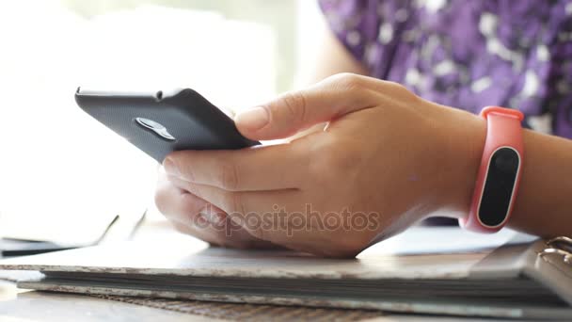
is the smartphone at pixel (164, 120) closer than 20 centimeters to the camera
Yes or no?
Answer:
no
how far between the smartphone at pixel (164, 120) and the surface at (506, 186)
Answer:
around 21 centimeters
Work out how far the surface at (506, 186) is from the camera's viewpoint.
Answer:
around 46 centimeters
